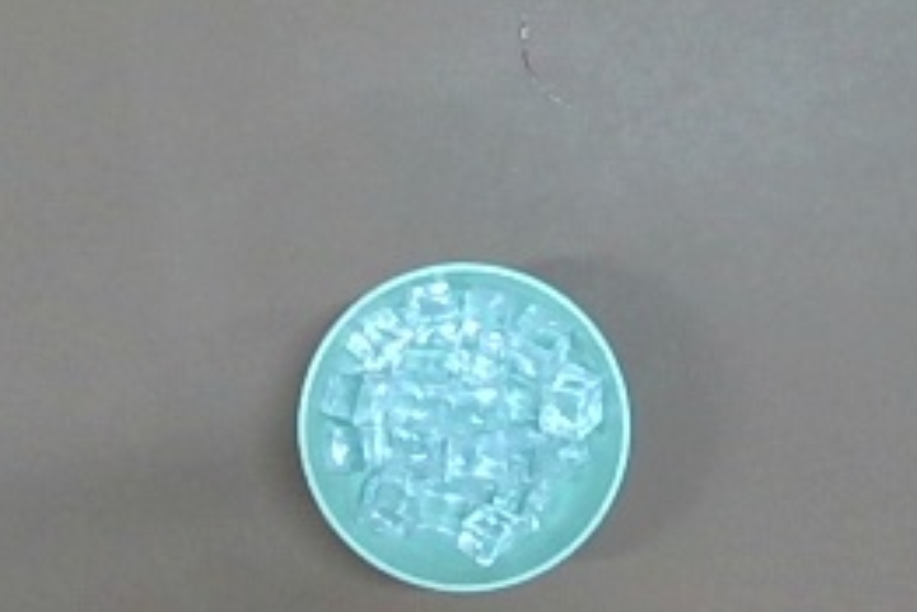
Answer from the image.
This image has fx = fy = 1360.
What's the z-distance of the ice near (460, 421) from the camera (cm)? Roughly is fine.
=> That's 57 cm.
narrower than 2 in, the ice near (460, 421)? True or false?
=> false
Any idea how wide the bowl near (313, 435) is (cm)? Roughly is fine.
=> My estimate is 14 cm.
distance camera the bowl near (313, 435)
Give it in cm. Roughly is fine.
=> The camera is 55 cm from the bowl near (313, 435).
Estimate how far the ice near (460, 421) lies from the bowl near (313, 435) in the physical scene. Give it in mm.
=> Just about 62 mm.
